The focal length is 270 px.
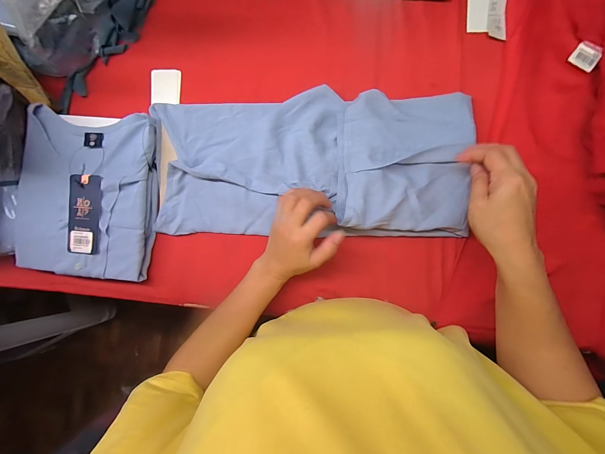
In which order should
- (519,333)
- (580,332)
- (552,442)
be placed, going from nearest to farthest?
(552,442) → (519,333) → (580,332)

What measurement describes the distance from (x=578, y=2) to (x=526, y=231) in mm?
359

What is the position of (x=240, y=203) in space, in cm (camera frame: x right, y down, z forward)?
(-9.5, -3.6, 41.0)

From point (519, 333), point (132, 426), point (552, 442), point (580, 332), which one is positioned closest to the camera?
point (552, 442)

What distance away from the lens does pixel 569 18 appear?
37.0 centimetres

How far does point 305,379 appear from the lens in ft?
0.70

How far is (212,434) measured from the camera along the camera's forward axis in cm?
19.0

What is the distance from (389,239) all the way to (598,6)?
41.5cm

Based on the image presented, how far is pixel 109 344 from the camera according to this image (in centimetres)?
137.2

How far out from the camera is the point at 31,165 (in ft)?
1.41

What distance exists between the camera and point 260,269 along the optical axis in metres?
0.36

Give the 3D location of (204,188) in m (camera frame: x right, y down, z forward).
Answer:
(-0.154, -0.060, 0.417)

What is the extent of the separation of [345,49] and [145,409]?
0.52 m

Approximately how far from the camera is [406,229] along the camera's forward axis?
1.239ft

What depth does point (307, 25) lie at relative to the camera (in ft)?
1.35

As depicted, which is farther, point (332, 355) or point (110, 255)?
point (110, 255)

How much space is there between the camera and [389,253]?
403mm

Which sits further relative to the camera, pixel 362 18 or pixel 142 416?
pixel 362 18

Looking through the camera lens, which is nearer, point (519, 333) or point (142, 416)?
point (142, 416)

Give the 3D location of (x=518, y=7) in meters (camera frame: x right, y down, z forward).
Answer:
(0.302, -0.307, 0.372)

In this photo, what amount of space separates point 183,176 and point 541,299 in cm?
47.9

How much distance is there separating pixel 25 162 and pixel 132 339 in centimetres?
130.6

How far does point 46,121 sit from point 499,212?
64.3 centimetres
